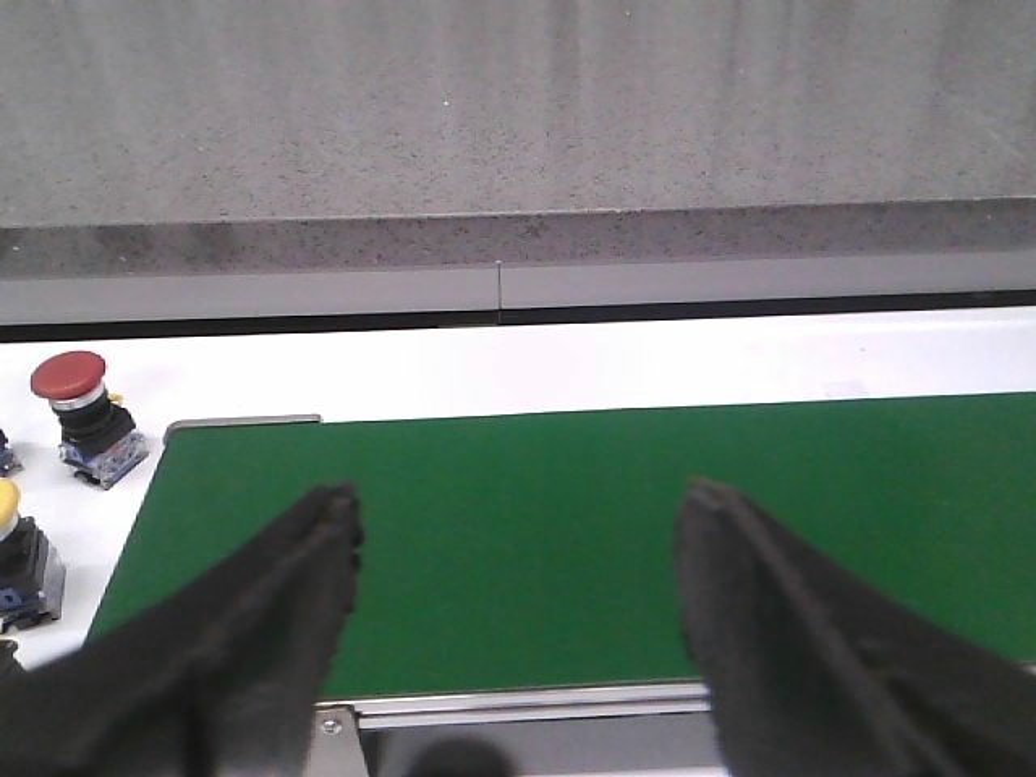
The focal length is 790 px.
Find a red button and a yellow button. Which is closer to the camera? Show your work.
Red button: at (73, 373), depth ≈ 43.6 cm
Yellow button: at (8, 492), depth ≈ 37.0 cm
Depths: 37.0 < 43.6
Closer to the camera: yellow button
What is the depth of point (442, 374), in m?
0.545
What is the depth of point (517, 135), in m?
0.620
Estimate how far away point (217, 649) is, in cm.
7.4
